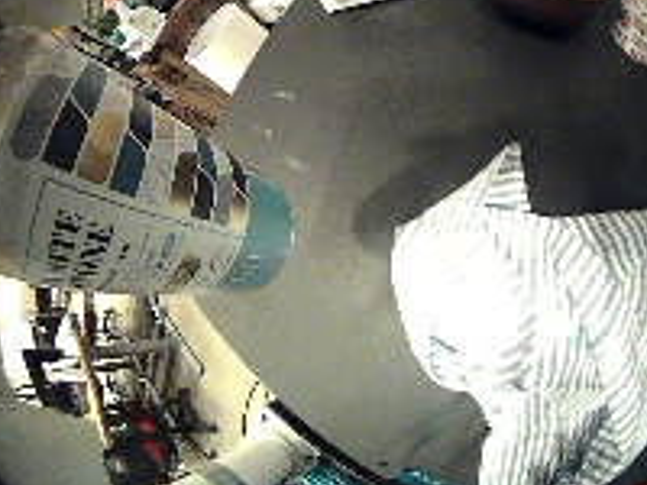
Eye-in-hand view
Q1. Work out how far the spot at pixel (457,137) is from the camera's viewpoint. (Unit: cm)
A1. 21.3 cm, roughly.

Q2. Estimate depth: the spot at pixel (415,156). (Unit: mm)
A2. Around 235 mm.

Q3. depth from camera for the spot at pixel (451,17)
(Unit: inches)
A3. Its depth is about 8.1 in.

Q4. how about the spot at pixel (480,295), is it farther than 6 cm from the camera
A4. yes

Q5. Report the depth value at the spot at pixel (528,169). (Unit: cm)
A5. 17.8 cm.

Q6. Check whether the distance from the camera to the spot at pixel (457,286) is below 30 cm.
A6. yes

